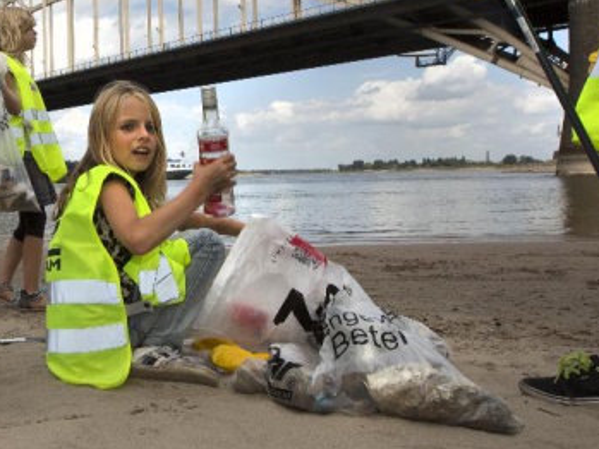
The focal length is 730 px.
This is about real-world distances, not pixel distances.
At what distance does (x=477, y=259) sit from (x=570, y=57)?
22.4 meters

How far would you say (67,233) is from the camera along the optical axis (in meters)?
2.24

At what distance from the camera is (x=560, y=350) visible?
3144 mm

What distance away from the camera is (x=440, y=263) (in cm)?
632

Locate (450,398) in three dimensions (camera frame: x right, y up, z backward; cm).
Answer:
(36, -42, -194)

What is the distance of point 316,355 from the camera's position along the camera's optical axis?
7.56 feet

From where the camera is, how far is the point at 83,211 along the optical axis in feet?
7.24

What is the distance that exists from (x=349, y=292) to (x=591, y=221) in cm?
894

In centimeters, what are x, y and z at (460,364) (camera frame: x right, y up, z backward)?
(55, -48, -279)

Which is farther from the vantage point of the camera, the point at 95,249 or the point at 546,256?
the point at 546,256

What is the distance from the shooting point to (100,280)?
220 centimetres

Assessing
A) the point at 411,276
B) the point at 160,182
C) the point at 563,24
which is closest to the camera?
the point at 160,182

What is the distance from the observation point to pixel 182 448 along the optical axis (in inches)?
67.5

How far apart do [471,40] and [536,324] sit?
27.9 m

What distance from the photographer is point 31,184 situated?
3852 millimetres

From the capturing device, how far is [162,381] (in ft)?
7.55

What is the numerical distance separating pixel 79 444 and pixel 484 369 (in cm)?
153

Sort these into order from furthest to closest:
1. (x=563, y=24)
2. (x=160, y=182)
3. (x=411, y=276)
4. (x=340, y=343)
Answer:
(x=563, y=24) > (x=411, y=276) > (x=160, y=182) > (x=340, y=343)

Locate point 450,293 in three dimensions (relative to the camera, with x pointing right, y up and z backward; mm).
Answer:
(883, -404, -4723)

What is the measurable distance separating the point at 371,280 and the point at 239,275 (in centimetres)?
294

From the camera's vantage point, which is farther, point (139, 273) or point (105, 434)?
point (139, 273)

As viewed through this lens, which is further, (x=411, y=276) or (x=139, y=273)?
(x=411, y=276)

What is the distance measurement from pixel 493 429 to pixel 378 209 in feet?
41.8
